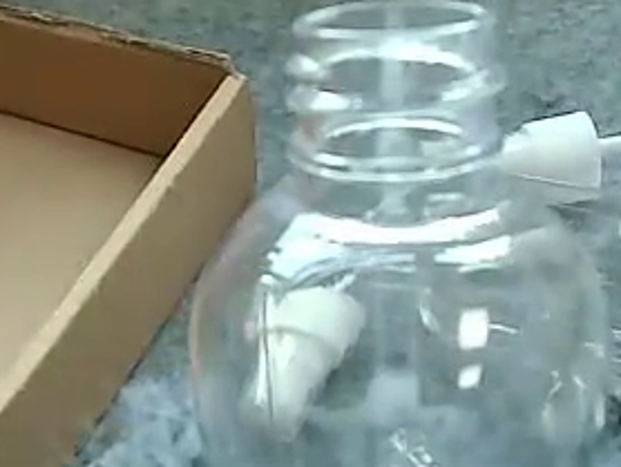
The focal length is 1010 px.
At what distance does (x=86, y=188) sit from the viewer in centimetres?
30.1

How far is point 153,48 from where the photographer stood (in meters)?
0.276

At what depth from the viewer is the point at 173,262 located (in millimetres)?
258

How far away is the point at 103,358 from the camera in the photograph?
23.8 centimetres

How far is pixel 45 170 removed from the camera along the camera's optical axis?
308mm

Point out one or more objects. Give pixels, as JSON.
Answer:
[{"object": "clear bottle", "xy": [400, 307]}]

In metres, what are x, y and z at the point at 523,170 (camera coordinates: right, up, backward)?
(0.057, 0.017, -0.277)

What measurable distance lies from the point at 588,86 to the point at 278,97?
0.096m

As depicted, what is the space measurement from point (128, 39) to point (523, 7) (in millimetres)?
140

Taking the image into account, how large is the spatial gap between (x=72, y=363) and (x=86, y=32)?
4.23 inches

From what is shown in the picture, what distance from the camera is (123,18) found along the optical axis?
1.183 feet

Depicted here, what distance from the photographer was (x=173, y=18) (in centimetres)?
35.8

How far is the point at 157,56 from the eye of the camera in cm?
27.7

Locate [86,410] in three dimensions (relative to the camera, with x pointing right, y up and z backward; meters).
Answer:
(-0.054, -0.042, -0.238)

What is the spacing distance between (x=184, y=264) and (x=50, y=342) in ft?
0.191
